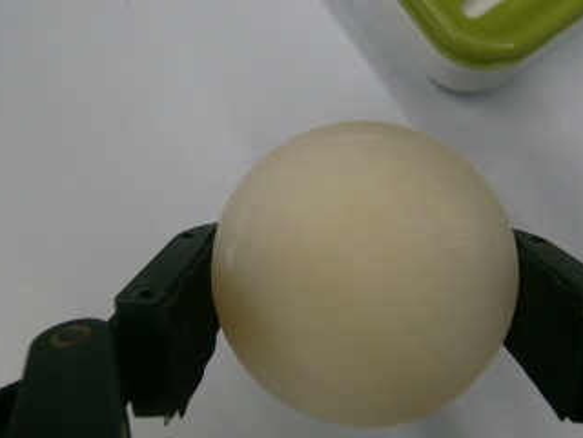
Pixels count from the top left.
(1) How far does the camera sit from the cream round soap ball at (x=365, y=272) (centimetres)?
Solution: 7.4 cm
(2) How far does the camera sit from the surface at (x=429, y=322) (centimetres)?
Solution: 7.4 cm
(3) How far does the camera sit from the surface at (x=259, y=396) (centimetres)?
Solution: 15.4 cm
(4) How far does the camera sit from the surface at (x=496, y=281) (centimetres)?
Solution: 7.5 cm
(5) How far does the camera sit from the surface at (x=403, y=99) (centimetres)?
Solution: 15.4 cm
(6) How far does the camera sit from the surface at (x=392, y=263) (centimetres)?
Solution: 7.4 cm
